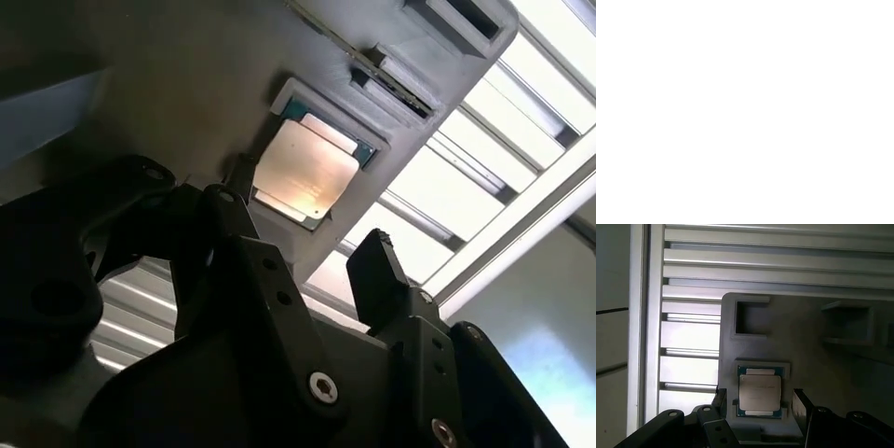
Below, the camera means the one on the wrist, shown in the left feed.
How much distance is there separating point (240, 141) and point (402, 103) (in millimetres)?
77

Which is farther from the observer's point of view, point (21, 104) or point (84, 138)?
point (84, 138)

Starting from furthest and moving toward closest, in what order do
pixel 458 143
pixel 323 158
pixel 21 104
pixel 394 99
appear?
pixel 458 143, pixel 323 158, pixel 394 99, pixel 21 104

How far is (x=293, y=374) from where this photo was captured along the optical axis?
6.1 centimetres

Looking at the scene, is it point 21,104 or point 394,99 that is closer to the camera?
point 21,104

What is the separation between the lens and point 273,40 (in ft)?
0.519

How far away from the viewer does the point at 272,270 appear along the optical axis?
0.085 m

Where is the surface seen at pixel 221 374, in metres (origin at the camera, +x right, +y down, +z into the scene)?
(-0.014, 0.027, 0.067)

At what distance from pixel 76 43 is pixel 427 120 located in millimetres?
153

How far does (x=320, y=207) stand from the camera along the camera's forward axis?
0.604ft

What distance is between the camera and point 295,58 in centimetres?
16.2

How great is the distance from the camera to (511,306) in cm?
45.1

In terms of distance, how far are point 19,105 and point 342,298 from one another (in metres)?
0.197

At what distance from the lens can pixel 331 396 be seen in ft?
0.203

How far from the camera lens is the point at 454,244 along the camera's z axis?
22.6 centimetres

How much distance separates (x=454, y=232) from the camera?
220mm

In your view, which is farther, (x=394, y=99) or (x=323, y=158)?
(x=323, y=158)

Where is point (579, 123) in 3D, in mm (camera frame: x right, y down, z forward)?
(145, -51, 187)

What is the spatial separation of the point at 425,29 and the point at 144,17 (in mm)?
119

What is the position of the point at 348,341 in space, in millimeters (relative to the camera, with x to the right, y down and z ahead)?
(12, 27, 86)

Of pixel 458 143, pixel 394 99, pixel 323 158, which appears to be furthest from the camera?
pixel 458 143

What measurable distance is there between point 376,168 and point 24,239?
0.483ft

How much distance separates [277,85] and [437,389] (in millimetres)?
139
